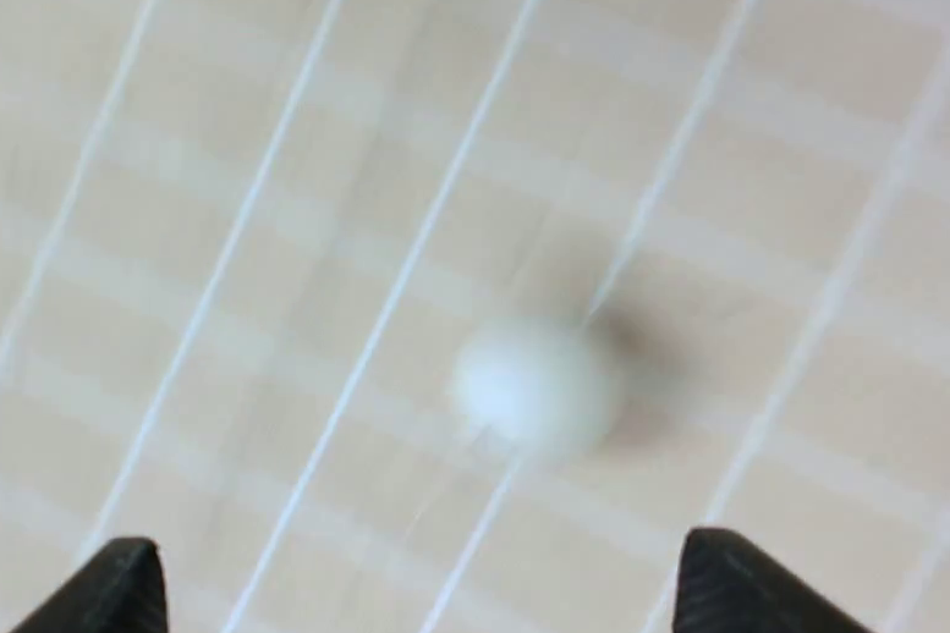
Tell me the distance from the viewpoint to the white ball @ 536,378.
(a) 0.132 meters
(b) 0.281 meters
(b)
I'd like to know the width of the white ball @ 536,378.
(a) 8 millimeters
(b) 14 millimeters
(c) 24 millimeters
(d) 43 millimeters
(d)
